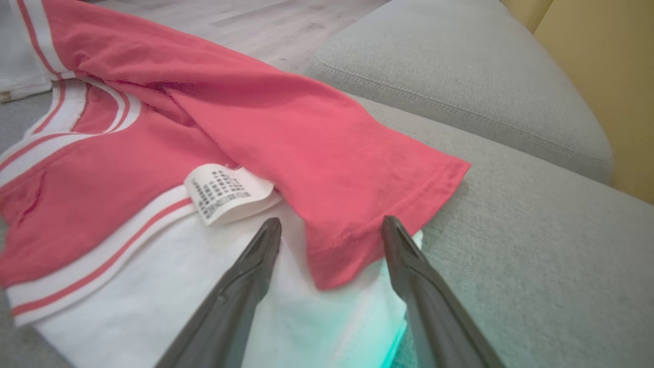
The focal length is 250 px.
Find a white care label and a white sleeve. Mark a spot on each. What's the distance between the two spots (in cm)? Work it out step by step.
White care label: at (224, 196), depth ≈ 9.9 cm
White sleeve: at (153, 307), depth ≈ 9.2 cm
Gap in the image plane ≈ 4.8 cm
Depth gap = 9.9 - 9.2 = 0.7 cm
Straight-line distance = √(gap in the image plane² + depth gap²) = √(4.8² + 0.7²) = 4.9 cm
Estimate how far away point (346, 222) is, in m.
0.102
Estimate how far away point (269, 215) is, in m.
0.114
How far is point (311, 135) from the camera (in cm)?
13.7
